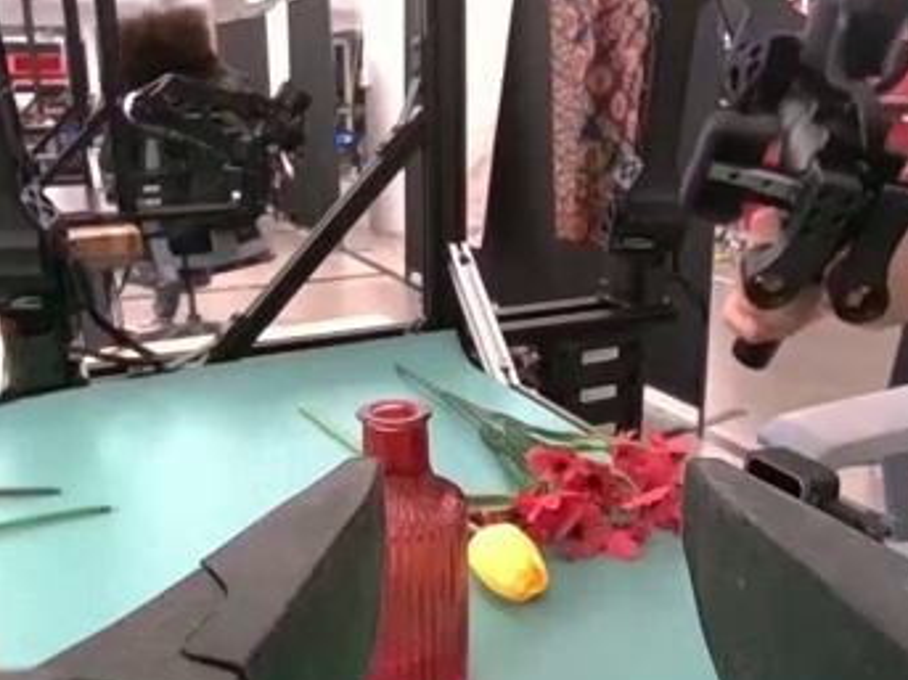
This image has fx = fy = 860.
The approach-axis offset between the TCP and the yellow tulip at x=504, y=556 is 10.9 inches.
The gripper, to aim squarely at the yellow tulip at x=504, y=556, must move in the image down.
